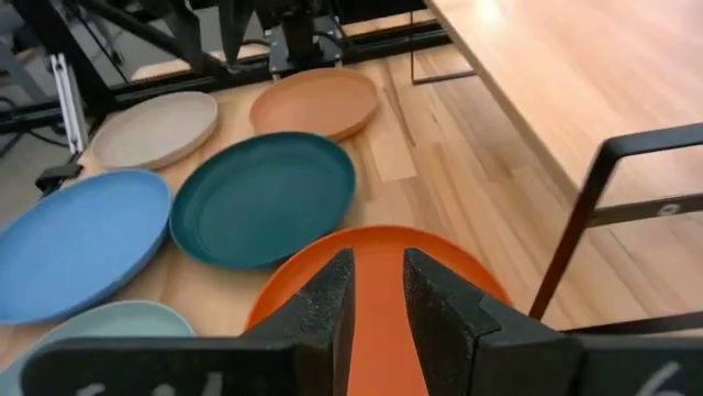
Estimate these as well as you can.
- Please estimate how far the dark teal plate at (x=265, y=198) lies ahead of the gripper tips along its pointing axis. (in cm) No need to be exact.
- 28 cm
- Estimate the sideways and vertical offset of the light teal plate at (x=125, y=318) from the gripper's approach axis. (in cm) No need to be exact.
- 21 cm to the left, then 16 cm down
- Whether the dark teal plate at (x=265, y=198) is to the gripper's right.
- no
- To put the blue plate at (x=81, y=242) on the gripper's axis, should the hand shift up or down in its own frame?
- down
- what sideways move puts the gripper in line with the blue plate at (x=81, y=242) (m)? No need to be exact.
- 0.31 m to the left
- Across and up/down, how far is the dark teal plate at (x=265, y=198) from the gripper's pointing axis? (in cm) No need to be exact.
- 11 cm to the left, then 8 cm down
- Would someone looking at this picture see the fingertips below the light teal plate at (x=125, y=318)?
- no
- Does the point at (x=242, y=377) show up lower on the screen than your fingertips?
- yes
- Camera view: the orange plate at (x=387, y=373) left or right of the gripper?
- right
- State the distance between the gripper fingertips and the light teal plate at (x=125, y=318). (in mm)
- 312 mm
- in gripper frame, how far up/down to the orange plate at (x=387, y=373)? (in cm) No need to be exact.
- 15 cm down
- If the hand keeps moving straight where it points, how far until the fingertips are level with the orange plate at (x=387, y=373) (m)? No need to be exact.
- 0.10 m
